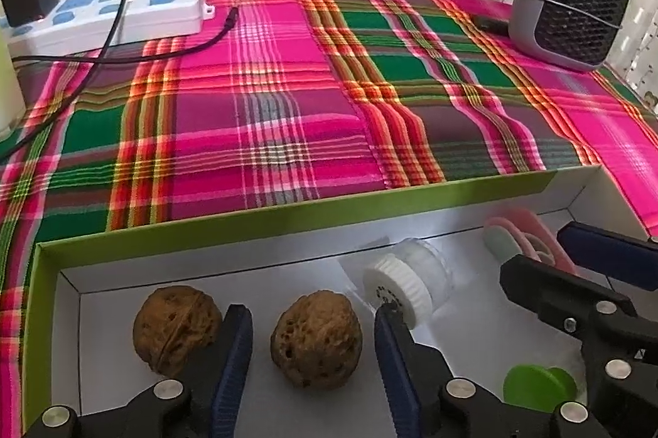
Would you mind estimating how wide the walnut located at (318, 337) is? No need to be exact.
Around 3 cm, I'd say.
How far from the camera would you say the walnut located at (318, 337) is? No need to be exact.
Around 10 cm.
